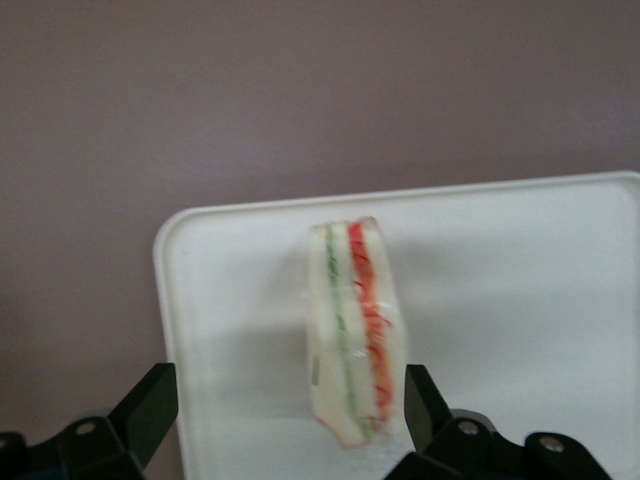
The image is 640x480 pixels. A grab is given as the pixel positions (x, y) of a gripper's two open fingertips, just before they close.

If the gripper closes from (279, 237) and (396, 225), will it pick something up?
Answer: No

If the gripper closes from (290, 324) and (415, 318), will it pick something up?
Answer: Yes

